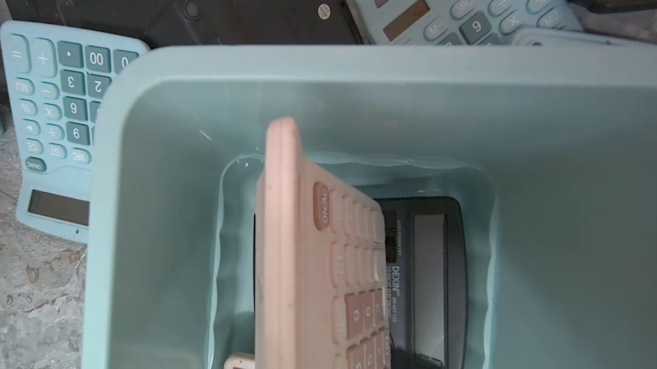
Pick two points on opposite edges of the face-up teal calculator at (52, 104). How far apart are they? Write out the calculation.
Physical span ≈ 15.5 cm
Edge pixels: (16, 217), (78, 28)
Span in pixels = sqrt((78 - 16)^2 + (217 - 28)^2) = 199 px
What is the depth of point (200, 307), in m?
0.199
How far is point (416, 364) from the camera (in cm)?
20.6
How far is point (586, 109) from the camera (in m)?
0.113
